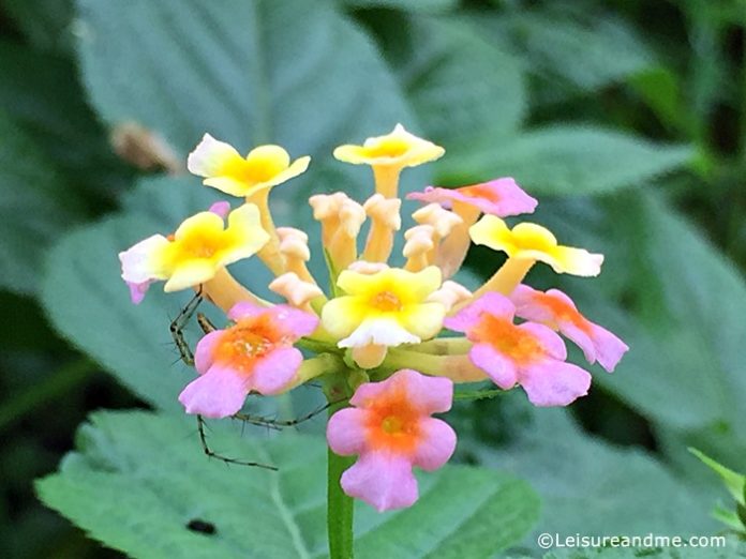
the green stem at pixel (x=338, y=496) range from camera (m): 0.10
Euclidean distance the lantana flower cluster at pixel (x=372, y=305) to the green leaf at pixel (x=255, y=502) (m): 0.03
